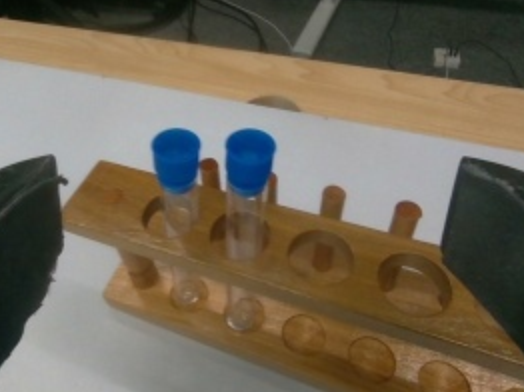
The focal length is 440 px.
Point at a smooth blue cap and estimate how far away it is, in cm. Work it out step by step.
Position in the image: (251, 145)
Opposite edges: (251, 129), (251, 195)
Apparent span = 195 - 129 = 66 px
Physical span ≈ 2.2 cm
Distance from the camera = focal length × physical span / apparent span = 440 × 2.2 / 66 = 14.7 cm
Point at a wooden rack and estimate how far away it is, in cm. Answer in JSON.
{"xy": [377, 327], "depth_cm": 14.2}
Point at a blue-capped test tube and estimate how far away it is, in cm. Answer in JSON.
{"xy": [177, 141], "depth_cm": 14.6}
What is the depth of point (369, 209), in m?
0.268
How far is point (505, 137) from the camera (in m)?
0.321
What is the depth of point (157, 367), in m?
0.216
